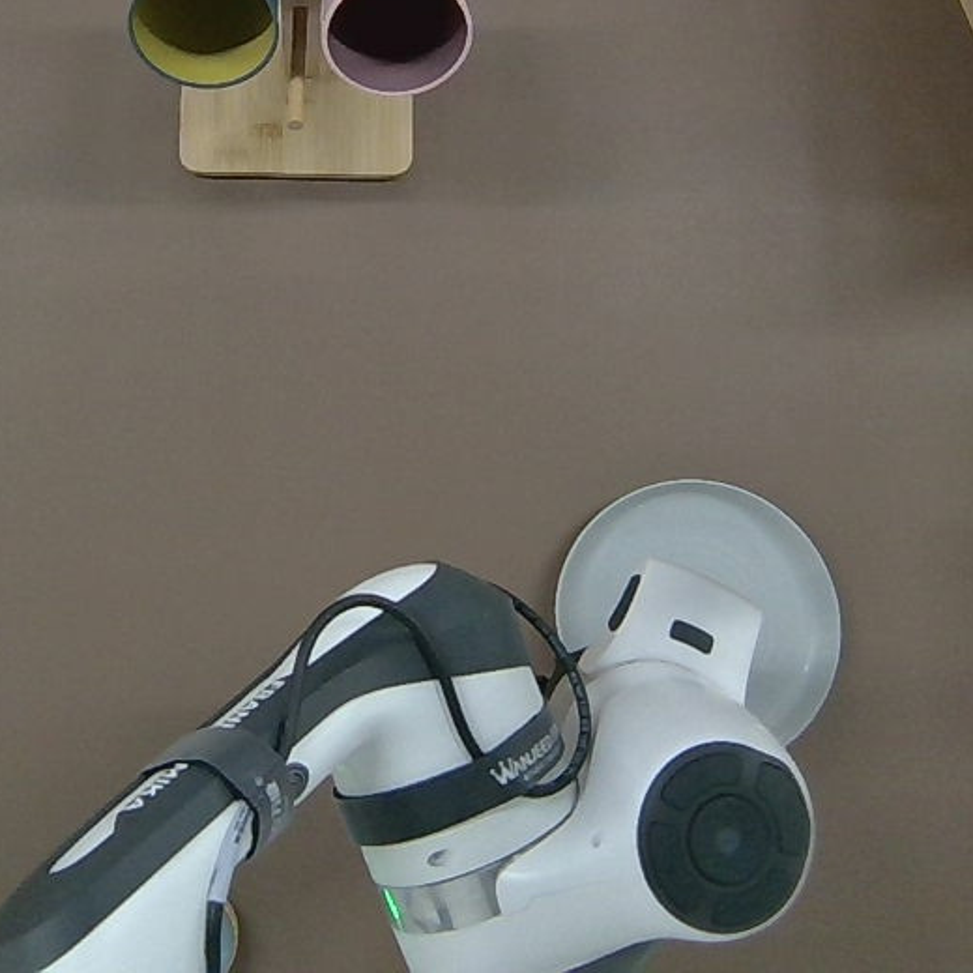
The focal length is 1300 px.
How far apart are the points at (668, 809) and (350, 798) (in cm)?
13.2
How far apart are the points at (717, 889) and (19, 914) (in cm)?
24.9
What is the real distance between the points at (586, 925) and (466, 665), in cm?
10.4
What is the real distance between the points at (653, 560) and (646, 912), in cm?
19.6
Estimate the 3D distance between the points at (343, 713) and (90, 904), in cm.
12.0
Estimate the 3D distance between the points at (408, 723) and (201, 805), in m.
0.097
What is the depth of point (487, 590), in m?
0.554
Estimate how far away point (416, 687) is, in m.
0.515
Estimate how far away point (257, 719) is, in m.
0.486
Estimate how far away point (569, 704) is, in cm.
61.2
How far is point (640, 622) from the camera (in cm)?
63.2
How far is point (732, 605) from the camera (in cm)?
64.0
